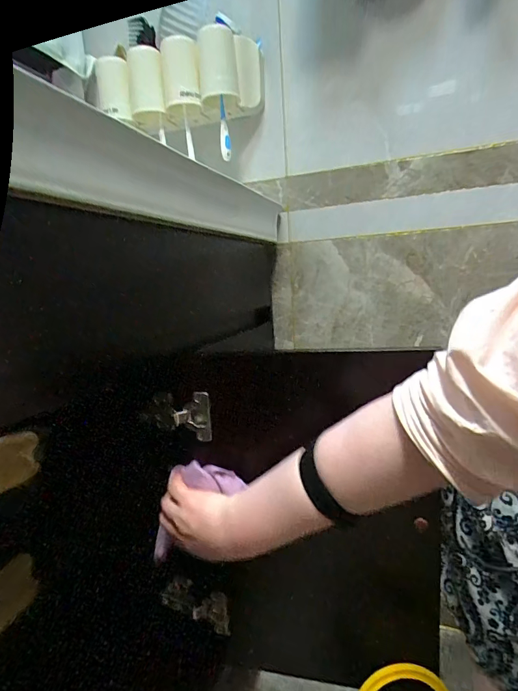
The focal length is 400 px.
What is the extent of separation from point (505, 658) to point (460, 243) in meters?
0.59

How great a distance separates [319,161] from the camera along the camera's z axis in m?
1.20

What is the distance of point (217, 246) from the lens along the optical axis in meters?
0.69

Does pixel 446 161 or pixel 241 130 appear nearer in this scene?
pixel 446 161

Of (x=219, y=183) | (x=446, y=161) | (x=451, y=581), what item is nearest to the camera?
(x=219, y=183)

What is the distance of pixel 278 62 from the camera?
2.626ft

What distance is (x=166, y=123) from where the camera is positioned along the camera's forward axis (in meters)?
0.78

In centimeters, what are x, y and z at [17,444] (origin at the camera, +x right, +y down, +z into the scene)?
(-31.4, 12.9, 52.1)

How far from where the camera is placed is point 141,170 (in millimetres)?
370

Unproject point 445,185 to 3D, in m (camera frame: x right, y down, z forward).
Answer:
(0.312, -0.269, 0.672)

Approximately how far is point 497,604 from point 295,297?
1.838 feet

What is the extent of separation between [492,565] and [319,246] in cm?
56.0

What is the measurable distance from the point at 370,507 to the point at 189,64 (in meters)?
0.79

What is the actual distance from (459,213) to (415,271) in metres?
0.12

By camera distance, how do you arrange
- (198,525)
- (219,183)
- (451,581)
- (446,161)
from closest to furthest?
1. (198,525)
2. (219,183)
3. (451,581)
4. (446,161)

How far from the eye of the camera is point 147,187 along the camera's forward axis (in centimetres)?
38.0

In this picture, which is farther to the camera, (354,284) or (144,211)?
(354,284)

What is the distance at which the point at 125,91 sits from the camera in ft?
2.45

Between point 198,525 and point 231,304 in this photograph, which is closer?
point 198,525

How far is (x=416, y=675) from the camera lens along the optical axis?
0.40m

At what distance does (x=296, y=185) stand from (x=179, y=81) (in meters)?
0.28

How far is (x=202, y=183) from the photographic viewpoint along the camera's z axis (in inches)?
18.74

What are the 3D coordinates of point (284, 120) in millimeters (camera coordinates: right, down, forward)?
(52, -455, 813)
